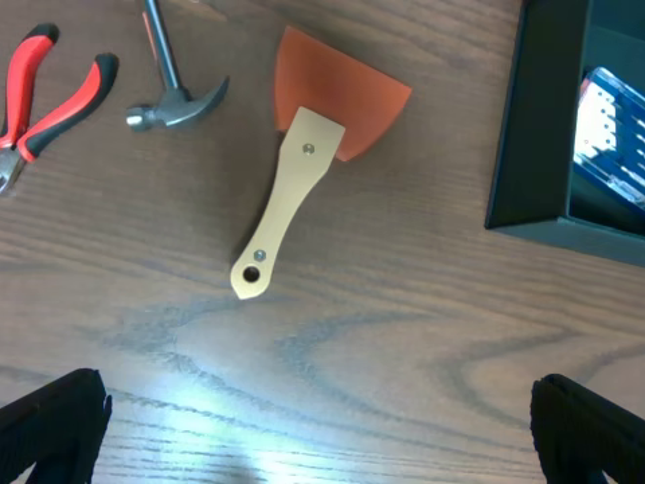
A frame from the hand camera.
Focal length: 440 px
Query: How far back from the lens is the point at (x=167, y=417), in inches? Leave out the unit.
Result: 10.7
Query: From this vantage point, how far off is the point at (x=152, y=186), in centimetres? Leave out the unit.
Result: 28.0
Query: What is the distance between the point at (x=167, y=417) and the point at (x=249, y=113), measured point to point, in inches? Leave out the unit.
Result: 8.0
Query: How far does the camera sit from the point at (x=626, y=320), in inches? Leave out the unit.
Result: 12.8
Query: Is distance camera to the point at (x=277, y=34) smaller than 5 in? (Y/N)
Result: N.
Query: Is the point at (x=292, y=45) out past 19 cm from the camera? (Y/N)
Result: Y.
